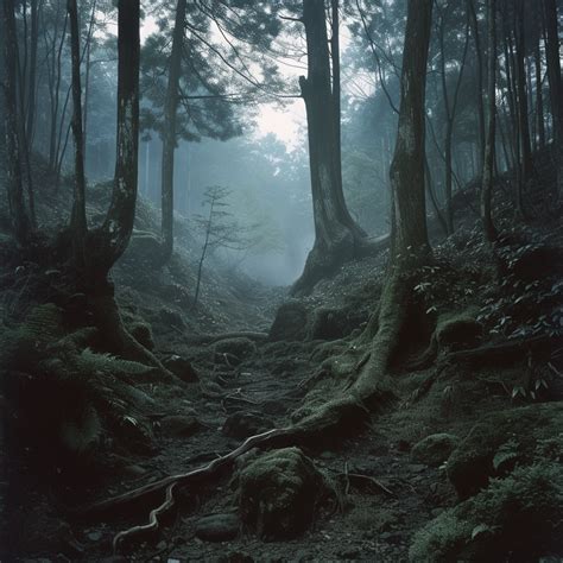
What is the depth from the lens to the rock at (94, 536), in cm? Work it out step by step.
Opposite edges: (87, 536), (102, 535)
Physical size parallel to the image plane ≈ 10.5 cm
Size in pixels = √((102 − 87)² + (536 − 535)²) = 15 px
Focal length ≈ 450 px
Distance = focal length × physical size / size in pixels = 450 × 10.5 / 15 = 315.0 cm
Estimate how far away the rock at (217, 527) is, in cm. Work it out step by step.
Opposite edges: (194, 530), (240, 524)
Physical size parallel to the image plane ≈ 34.0 cm
Size in pixels = √((240 − 194)² + (530 − 524)²) = 46 px
Distance = focal length × physical size / size in pixels = 450 × 34.0 / 46 = 332.6 cm
